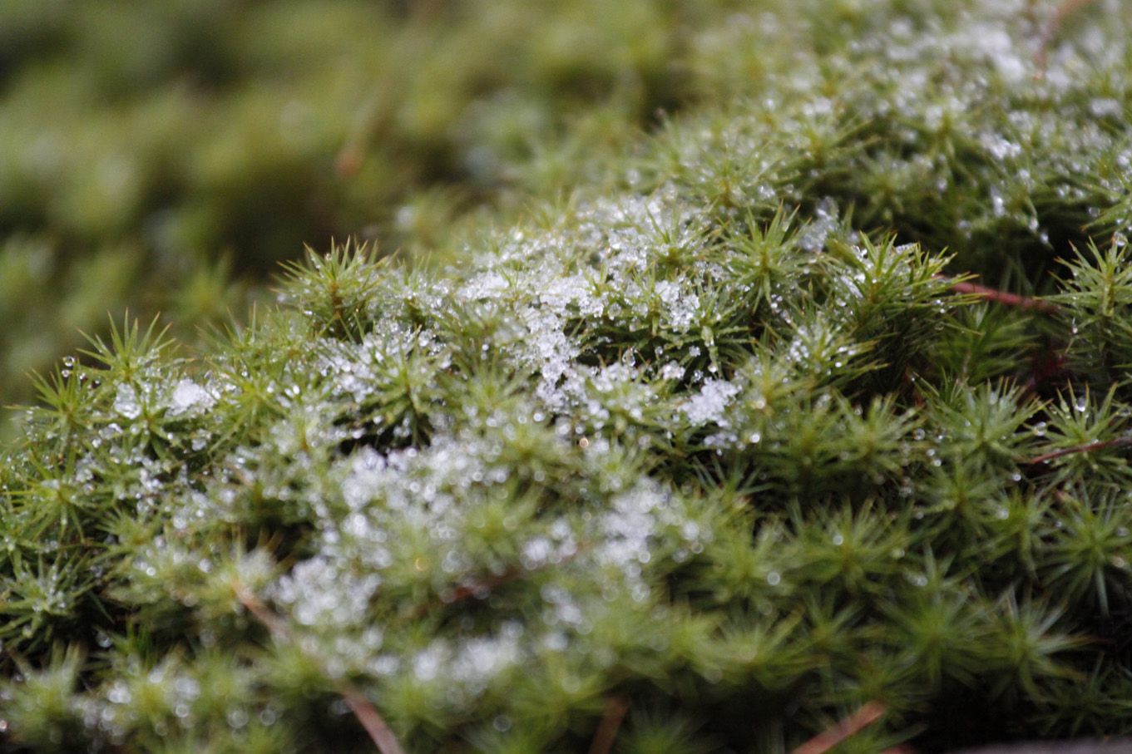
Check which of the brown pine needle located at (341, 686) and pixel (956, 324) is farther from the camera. Pixel (956, 324).
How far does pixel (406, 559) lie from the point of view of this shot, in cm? Roughly 21.7 centimeters.
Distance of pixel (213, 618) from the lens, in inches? Roughly 8.8 inches.
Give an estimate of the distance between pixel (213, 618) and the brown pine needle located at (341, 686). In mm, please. Roughly 28 millimeters.
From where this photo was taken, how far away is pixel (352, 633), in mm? Roughly 216 millimeters.
